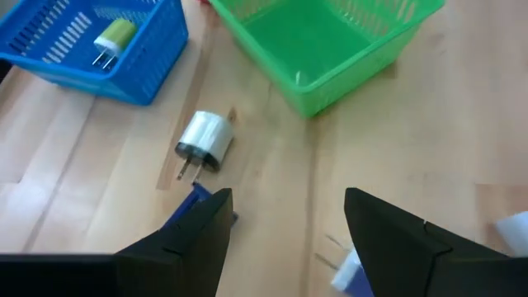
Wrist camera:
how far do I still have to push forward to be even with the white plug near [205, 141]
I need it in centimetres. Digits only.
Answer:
7.5
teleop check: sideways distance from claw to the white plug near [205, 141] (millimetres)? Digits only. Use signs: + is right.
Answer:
-52
